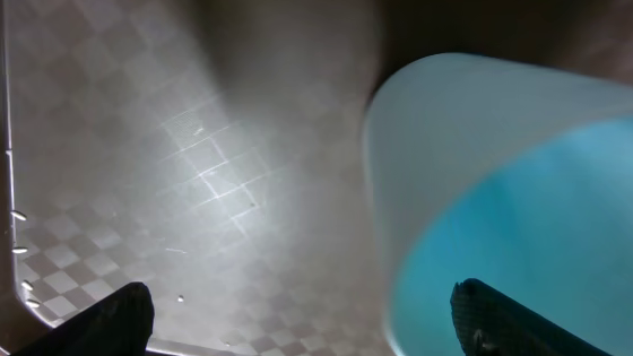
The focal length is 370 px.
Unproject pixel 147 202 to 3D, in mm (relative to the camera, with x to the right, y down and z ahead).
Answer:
(-71, 10, 152)

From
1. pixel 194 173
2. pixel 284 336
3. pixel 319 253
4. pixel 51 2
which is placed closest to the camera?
pixel 51 2

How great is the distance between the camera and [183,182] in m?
0.149

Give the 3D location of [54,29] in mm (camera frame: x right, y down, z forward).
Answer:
(-88, -50, 118)

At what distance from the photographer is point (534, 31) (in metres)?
0.129

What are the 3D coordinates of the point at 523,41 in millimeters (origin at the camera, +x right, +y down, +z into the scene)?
(73, -48, 131)

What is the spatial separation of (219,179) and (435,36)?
0.097m

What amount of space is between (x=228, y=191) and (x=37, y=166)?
0.076 meters

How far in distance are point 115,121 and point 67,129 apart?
0.019 meters

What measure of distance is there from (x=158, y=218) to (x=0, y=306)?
9.7cm

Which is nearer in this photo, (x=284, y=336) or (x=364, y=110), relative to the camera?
(x=364, y=110)

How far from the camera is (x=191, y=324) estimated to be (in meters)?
0.190

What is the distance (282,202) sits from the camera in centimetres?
15.7

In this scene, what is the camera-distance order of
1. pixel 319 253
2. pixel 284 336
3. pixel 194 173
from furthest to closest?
pixel 284 336 > pixel 319 253 > pixel 194 173

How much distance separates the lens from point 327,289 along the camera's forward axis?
0.604 feet

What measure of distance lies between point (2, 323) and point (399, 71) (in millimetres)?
216

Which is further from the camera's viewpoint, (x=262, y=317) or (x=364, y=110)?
(x=262, y=317)

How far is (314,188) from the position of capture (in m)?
0.154

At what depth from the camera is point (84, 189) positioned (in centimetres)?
14.7

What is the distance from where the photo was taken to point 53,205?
150 millimetres

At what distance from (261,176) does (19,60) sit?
0.309 feet

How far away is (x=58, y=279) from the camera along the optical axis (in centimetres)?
17.0

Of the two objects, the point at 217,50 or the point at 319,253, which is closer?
the point at 217,50
